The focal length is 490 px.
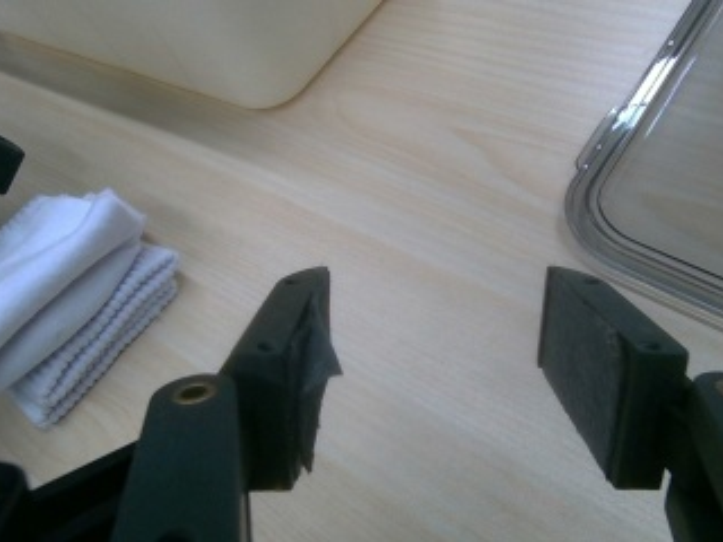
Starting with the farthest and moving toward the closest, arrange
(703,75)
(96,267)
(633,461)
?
(703,75)
(96,267)
(633,461)

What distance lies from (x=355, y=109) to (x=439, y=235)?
0.294ft

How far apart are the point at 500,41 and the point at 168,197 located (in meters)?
0.185

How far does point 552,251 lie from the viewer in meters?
0.183

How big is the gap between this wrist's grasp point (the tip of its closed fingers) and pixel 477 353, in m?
0.066

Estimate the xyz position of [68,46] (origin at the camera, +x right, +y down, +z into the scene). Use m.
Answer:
(-0.180, -0.139, 0.314)

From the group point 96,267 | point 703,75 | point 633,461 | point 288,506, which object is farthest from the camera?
point 703,75

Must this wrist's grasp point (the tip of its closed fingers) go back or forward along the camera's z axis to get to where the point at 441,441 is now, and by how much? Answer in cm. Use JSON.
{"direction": "forward", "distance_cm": 4.5}

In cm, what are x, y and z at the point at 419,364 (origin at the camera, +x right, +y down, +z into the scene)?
(2.1, 3.3, 17.2)

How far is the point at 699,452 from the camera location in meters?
0.062

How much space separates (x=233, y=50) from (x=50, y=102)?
0.150 m

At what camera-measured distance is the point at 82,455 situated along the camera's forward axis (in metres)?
0.182

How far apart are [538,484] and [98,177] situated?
0.814 ft

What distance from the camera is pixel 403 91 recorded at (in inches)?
9.70

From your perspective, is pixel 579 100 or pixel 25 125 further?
pixel 25 125

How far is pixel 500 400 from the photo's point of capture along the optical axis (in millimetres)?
159

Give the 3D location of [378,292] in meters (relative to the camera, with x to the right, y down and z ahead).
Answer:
(0.007, 0.008, 0.190)

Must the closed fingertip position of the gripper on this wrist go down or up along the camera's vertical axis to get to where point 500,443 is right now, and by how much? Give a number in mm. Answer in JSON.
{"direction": "down", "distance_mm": 48}

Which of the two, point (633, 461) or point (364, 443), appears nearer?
point (633, 461)

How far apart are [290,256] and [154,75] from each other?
155mm

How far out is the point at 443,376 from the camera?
16.8 cm

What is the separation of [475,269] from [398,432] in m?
0.067

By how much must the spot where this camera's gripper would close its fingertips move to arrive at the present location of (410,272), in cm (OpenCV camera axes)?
(0.3, -0.6, 8.0)

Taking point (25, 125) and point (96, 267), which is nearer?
point (96, 267)

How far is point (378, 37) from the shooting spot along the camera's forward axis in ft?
0.897

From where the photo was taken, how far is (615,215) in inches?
7.09

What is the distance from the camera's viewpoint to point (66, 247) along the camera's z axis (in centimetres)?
17.4
